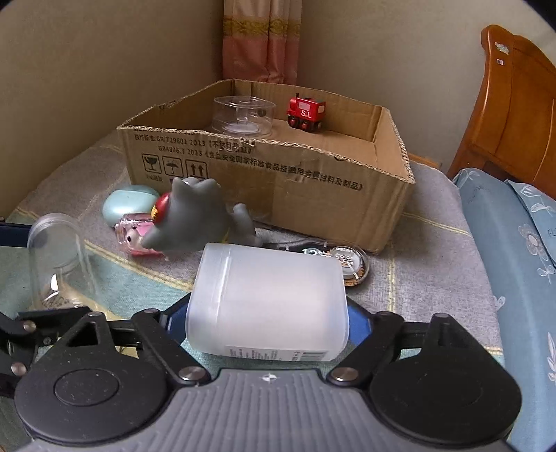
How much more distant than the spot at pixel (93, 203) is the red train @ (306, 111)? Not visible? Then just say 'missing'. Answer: 104 millimeters.
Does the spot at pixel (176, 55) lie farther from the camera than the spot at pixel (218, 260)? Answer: Yes.
